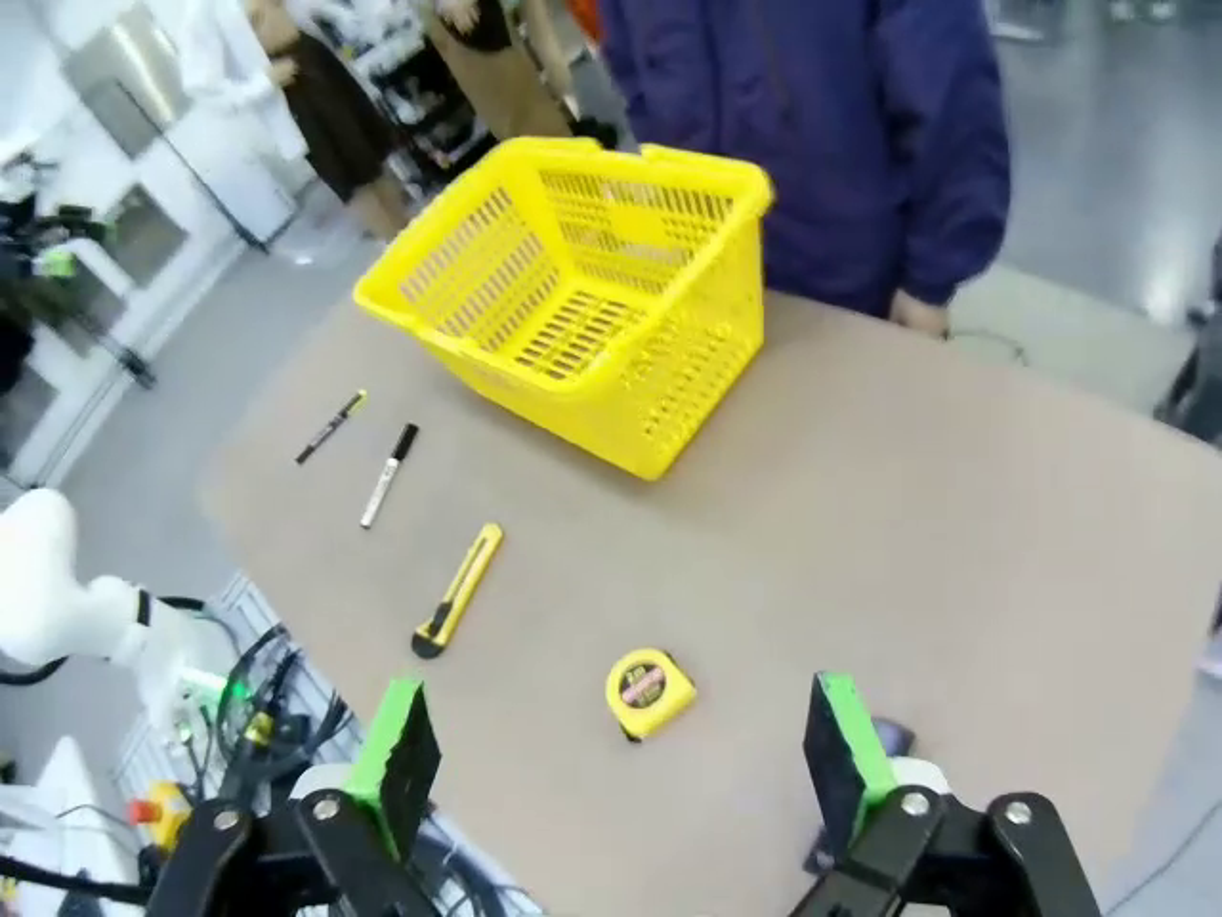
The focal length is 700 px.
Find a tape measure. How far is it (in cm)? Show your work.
Pixel: (652, 688)
Edges: (614, 713), (676, 666)
Span in the image = √((676 - 614)² + (713 - 666)²) = 78 px
Real span ≈ 6.0 cm
Distance from the camera = focal length × real span / span in the image = 700 × 6.0 / 78 = 53.8 cm
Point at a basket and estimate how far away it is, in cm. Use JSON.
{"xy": [579, 277], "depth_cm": 80.6}
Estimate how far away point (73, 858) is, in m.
0.74
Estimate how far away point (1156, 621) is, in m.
0.39
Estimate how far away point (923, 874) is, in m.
0.09
